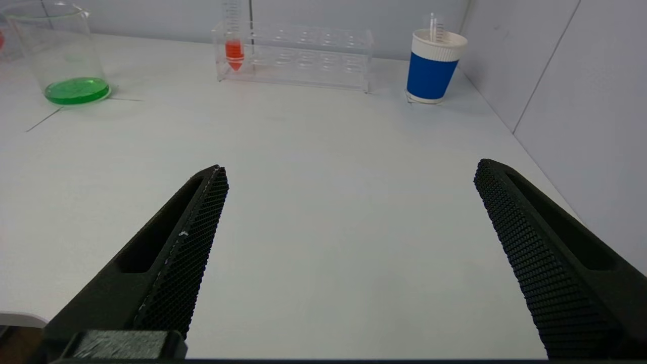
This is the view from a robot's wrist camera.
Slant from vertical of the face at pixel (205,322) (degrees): 90 degrees
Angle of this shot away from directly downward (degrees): 51 degrees
